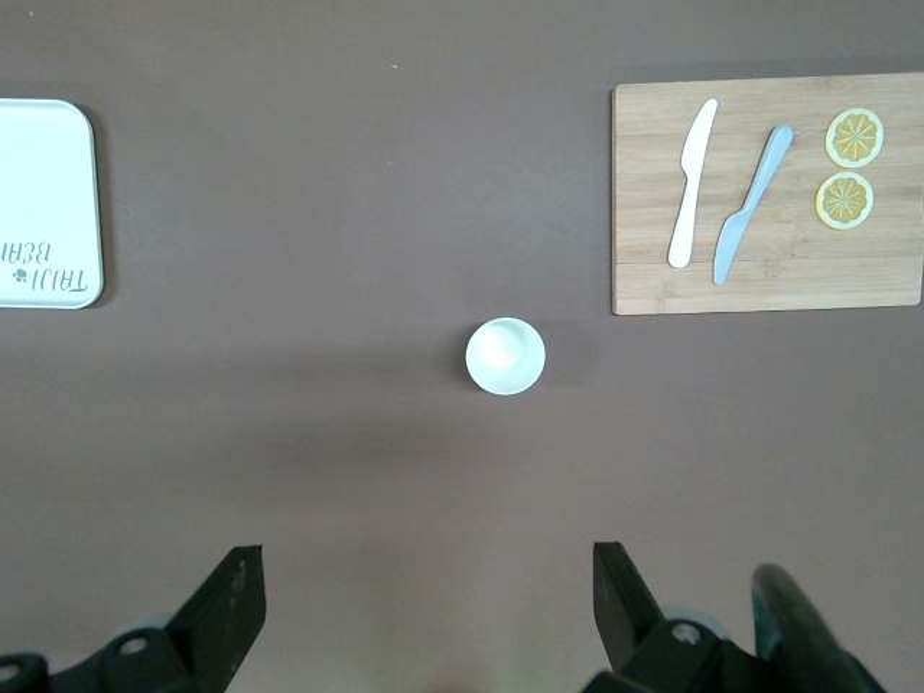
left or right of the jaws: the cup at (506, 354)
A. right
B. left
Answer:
A
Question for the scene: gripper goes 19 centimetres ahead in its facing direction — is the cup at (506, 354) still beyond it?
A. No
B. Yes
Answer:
B
